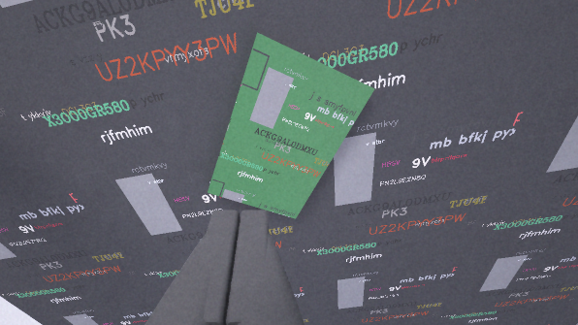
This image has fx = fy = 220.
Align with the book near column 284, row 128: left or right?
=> Right.
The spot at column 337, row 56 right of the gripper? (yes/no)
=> Yes.
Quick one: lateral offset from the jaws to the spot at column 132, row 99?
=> Left by 5in.
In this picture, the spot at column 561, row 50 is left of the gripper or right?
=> Right.
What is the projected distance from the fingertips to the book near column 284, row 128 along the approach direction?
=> Approximately 7in.
